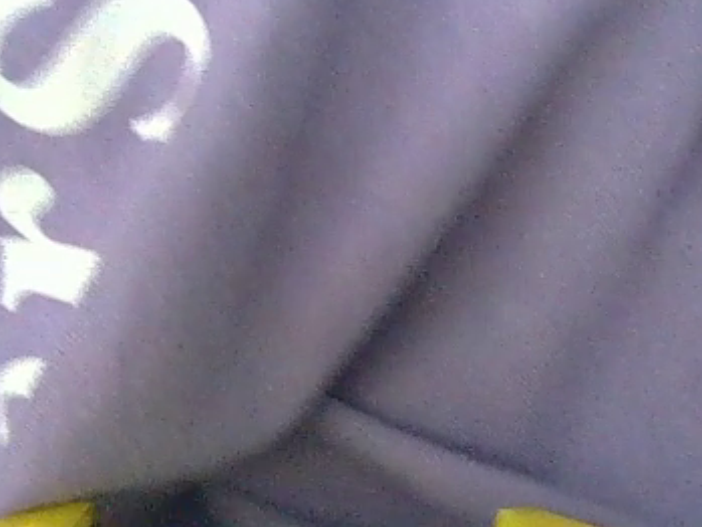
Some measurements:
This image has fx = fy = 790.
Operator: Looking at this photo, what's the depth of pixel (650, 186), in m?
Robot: 0.108 metres.
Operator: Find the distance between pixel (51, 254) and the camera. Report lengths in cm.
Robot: 11.2 centimetres.
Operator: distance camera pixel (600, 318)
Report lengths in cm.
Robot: 11.1 centimetres.
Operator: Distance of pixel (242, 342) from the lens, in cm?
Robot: 9.7 centimetres.
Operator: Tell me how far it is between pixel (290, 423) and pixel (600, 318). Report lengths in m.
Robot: 0.045 metres.
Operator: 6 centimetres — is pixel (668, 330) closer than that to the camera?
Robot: No.
